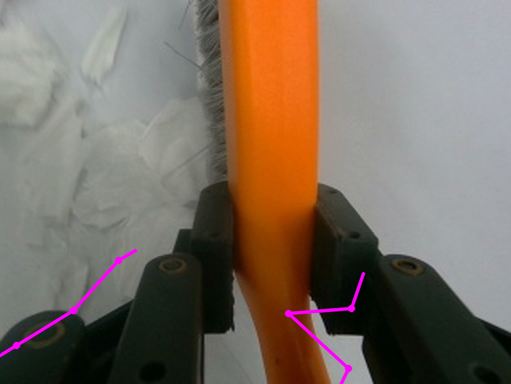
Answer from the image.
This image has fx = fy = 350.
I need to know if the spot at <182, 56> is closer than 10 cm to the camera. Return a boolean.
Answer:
False
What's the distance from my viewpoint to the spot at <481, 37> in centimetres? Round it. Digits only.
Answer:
20
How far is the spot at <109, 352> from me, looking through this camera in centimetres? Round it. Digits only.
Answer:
6
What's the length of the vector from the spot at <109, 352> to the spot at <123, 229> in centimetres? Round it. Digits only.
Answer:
10
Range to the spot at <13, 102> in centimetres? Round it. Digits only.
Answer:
16
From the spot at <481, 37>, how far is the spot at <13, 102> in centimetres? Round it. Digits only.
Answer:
24
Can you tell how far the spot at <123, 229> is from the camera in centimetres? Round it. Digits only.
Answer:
16
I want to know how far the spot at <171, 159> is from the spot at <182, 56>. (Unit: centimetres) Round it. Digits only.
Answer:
5
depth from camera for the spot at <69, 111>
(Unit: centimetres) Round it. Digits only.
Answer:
16
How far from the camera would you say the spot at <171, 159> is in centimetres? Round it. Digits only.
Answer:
17
